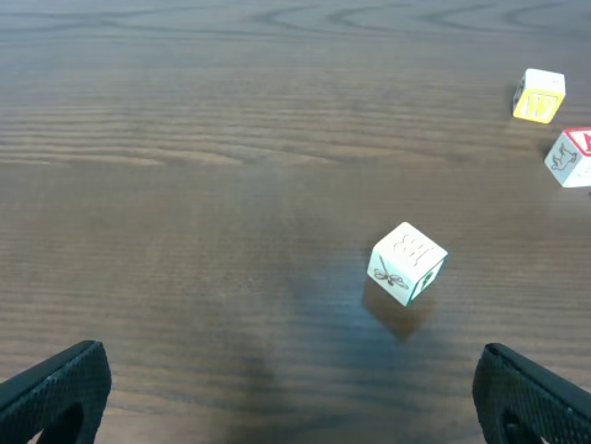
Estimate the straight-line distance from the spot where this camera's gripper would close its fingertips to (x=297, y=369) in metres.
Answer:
0.123

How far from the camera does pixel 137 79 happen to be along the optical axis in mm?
387

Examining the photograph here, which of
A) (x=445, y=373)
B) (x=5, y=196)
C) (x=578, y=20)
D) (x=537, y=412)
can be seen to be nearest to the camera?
(x=537, y=412)

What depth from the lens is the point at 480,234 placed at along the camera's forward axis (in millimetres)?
267

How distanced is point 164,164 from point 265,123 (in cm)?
9.1

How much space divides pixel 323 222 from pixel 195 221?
0.288 ft

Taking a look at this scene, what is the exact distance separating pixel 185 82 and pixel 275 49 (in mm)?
104

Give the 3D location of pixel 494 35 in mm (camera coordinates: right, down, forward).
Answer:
(221, -207, 445)

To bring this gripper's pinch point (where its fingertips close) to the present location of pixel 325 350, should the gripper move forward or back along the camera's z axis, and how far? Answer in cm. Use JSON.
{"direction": "forward", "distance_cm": 12.1}

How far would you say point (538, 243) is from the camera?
0.262 m

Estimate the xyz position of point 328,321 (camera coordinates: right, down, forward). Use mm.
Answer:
(18, 56, 228)

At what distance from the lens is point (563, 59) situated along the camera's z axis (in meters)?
0.409

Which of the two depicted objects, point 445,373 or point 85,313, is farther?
point 85,313

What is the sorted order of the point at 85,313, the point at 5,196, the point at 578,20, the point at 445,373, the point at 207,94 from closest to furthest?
the point at 445,373, the point at 85,313, the point at 5,196, the point at 207,94, the point at 578,20

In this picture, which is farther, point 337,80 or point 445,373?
point 337,80

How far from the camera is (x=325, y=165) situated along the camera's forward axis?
309 millimetres

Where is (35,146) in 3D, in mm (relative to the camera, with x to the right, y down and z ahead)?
(-215, -62, 324)

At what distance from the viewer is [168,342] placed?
0.219 meters

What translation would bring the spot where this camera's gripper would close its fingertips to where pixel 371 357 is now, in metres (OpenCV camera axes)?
(0.043, 0.039, 0.119)

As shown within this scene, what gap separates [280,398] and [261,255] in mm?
88

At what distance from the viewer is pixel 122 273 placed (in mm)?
248

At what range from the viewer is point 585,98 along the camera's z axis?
367mm

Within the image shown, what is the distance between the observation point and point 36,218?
27.5cm

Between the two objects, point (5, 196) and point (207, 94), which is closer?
point (5, 196)

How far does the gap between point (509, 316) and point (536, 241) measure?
2.53 inches

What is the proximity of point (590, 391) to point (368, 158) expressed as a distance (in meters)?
0.198

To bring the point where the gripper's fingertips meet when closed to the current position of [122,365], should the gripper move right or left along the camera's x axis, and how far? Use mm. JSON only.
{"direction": "left", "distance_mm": 90}
